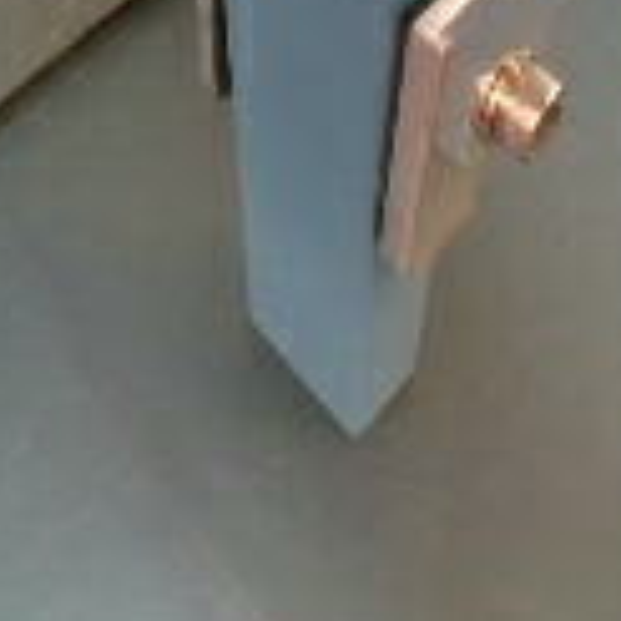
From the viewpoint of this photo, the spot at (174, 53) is 0.245 m away.
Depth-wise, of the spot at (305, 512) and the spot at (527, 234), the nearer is the spot at (305, 512).
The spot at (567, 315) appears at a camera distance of 0.204 m.
